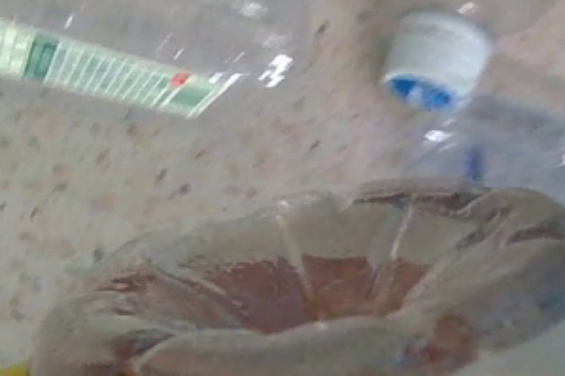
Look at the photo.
[request] How wide should I open the fingers to get around the blue-white cap @ (437, 59)? Use meters. Return JSON.
[reply] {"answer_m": 0.030}
